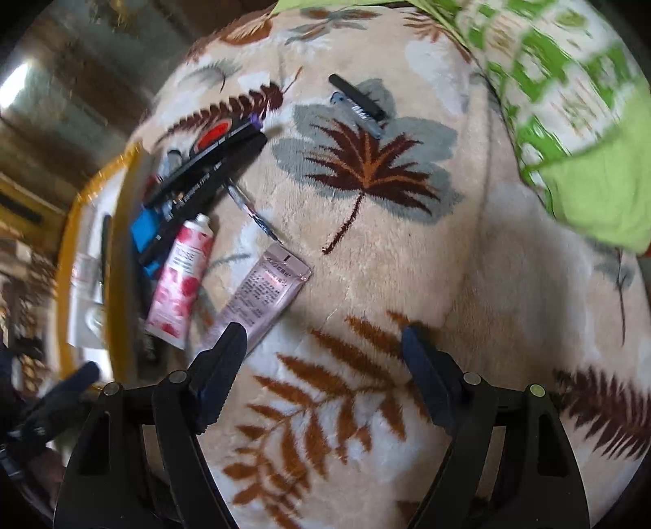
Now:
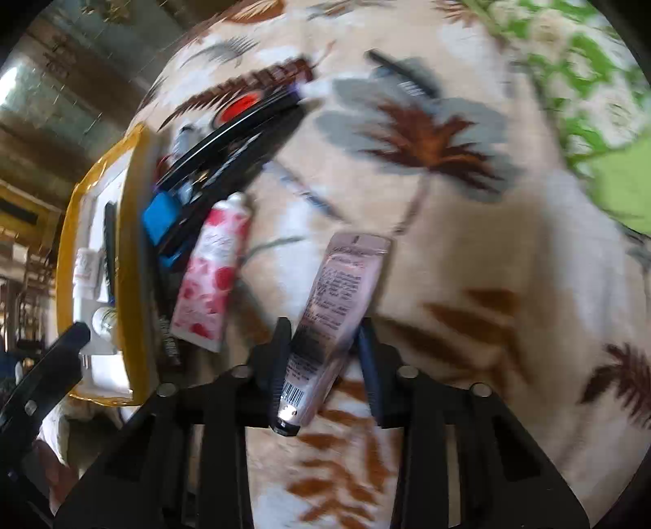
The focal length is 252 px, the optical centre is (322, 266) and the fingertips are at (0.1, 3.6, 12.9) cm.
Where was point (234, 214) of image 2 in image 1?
[198, 233]
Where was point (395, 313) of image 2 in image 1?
[318, 325]
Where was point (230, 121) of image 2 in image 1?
[202, 149]
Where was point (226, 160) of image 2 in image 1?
[197, 184]
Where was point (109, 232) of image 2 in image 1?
[104, 241]
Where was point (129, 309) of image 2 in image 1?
[115, 310]
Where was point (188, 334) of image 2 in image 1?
[161, 332]
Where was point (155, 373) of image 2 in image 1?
[134, 365]
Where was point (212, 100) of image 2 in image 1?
[196, 123]
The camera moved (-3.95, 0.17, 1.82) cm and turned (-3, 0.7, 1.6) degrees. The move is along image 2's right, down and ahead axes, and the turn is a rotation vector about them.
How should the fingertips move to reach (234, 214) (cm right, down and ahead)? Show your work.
In image 1: (198, 233)
Lens distortion: too large to triangulate
Depth by eye ≈ 14.7 cm
Right of the camera ≈ -5.5 cm
Down from the camera ≈ -3.2 cm
Offset = (right, down, depth) − fingertips = (-5.5, -3.2, 14.7) − (0.1, 3.6, 12.9) = (-5.6, -6.8, 1.8) cm
Would the fingertips close on that exact spot? no
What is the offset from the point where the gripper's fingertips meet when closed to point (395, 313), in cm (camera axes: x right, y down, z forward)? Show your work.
In image 1: (318, 325)
Lens distortion: small
Corrected for the turn = (318, 325) rotated by (3, -0.7, -1.6) degrees = (316, 311)
Parallax in x = 316 − 395 = -79 px
Pixels from centre = 316 − 322 = -6 px
Depth = (focal length × move right − pixels from centre × move ahead) ÷ parallax = (252 × (-3.95) − (-6) × 1.82) ÷ (-79) = (-995.4 − (-10.92)) ÷ (-79) = -984.48 ÷ (-79) = 12.5 cm
Right of the camera ≈ 3.8 cm
Down from the camera ≈ 2.5 cm
Offset = (right, down, depth) − fingertips = (3.8, 2.5, 12.5) − (0.1, 3.6, 12.9) = (3.7, -1.1, -0.4) cm
Would the fingertips close on that exact spot? maybe
